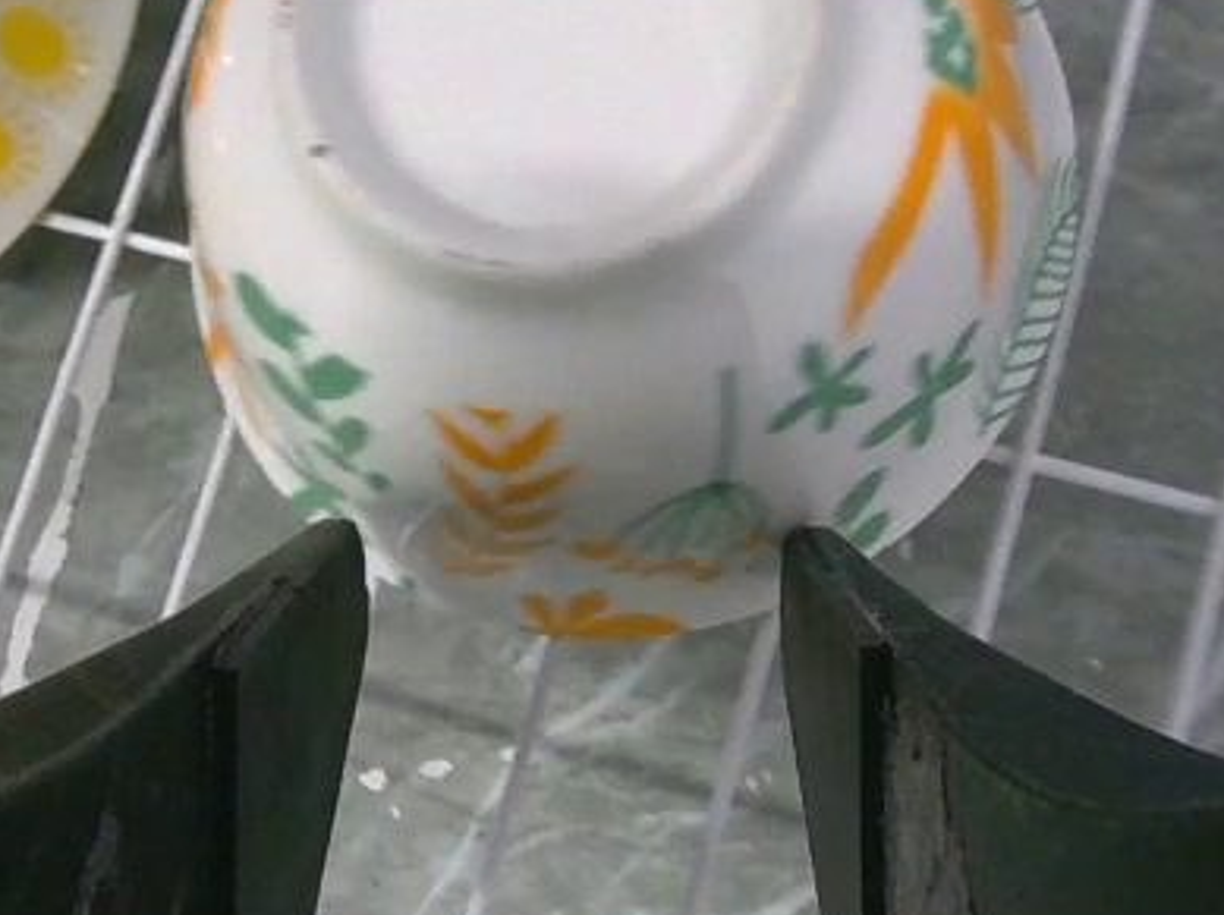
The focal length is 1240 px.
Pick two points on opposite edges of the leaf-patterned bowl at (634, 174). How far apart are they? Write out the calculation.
Actual size ≈ 10.0 cm
Edge pixels: (194, 216), (1071, 134)
Size in the image = √((1071 − 194)² + (216 − 134)²) = 881 px
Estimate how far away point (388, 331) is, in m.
0.124
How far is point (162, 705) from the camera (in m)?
0.089
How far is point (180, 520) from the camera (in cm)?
22.0
